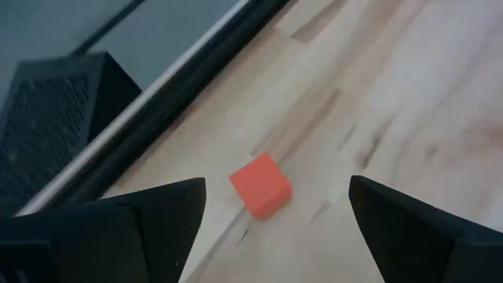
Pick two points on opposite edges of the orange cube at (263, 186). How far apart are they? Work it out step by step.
True size ≈ 3.0 cm
Endpoints: (242, 201), (283, 173)
Size in pixels = √((283 − 242)² + (201 − 173)²) = 50 px
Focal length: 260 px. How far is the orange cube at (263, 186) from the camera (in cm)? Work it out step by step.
Depth = focal length × true size ÷ size in pixels = 260 × 3.0 ÷ 50 = 15.6 cm
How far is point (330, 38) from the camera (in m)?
0.23
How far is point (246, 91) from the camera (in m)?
0.22
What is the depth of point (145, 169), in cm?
20.0
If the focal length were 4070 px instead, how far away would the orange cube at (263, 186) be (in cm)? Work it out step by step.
Depth = focal length × true size ÷ size in pixels = 4070 × 3.0 ÷ 50 = 244.2 cm
